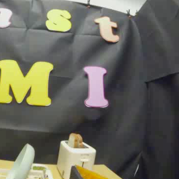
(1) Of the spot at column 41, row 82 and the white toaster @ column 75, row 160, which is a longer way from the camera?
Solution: the spot at column 41, row 82
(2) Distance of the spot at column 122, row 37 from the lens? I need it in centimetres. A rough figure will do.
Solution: 120 cm
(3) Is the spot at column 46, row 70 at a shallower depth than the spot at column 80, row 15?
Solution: yes
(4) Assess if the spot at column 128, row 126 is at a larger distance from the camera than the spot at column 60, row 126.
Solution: yes
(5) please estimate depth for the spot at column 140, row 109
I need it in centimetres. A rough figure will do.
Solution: 109 cm
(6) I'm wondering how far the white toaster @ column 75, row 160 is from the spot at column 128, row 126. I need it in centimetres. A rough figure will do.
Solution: 57 cm
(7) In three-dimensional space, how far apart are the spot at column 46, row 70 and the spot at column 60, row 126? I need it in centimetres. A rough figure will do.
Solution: 39 cm
